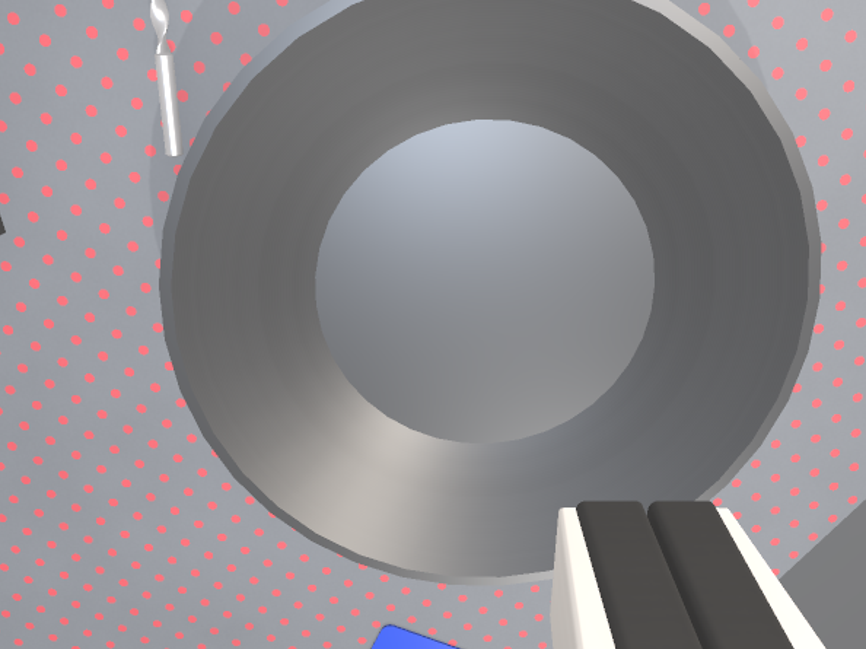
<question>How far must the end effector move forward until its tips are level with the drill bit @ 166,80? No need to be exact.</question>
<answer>12 cm.</answer>
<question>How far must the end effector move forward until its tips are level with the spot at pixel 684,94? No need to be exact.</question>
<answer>10 cm.</answer>
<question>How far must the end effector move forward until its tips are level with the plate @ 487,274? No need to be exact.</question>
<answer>11 cm.</answer>
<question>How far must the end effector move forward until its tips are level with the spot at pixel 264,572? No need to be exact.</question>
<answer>12 cm.</answer>
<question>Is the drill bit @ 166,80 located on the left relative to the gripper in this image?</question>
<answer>Yes.</answer>
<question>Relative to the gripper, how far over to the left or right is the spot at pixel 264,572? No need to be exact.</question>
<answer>Left: 8 cm.</answer>
